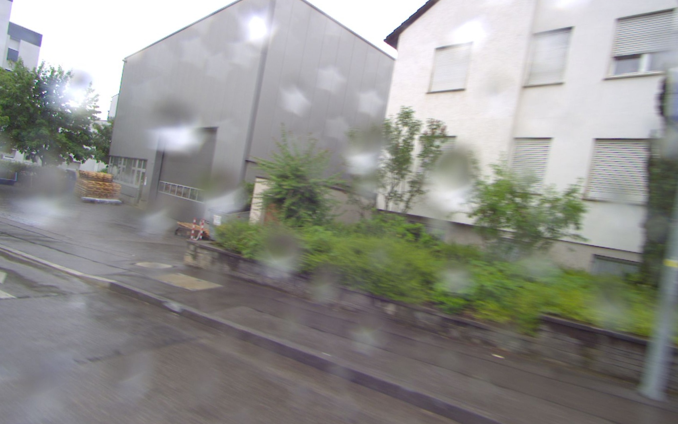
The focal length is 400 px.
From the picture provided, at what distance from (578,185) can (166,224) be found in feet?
56.9

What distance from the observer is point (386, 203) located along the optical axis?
11.3 m

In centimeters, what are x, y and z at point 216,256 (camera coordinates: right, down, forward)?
(-250, 87, 805)

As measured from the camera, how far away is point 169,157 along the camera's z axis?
2472 cm

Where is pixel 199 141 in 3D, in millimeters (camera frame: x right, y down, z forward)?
(-7615, -3679, 21801)

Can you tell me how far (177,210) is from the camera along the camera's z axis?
23.0 meters

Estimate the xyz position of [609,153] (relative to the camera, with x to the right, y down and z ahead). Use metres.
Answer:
(6.26, -1.29, 9.20)

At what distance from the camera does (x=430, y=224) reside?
12419 millimetres

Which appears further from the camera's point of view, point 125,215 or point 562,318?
point 125,215

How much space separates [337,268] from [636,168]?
23.7ft

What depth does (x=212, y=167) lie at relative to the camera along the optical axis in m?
19.4

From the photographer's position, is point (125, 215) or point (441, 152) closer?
point (441, 152)

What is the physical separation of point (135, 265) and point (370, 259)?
16.2 ft

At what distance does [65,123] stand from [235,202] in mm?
28160

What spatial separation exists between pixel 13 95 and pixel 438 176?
35321mm

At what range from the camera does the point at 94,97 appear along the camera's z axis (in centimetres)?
3629

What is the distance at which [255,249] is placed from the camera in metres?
7.79

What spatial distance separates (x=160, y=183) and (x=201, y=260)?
1948cm

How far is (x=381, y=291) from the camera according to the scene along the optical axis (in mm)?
6110

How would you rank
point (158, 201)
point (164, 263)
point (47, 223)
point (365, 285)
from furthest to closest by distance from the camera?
1. point (158, 201)
2. point (47, 223)
3. point (164, 263)
4. point (365, 285)

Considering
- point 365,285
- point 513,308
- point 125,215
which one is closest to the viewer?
point 513,308

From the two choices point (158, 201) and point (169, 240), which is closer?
point (169, 240)

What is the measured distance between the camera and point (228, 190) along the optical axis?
1791cm
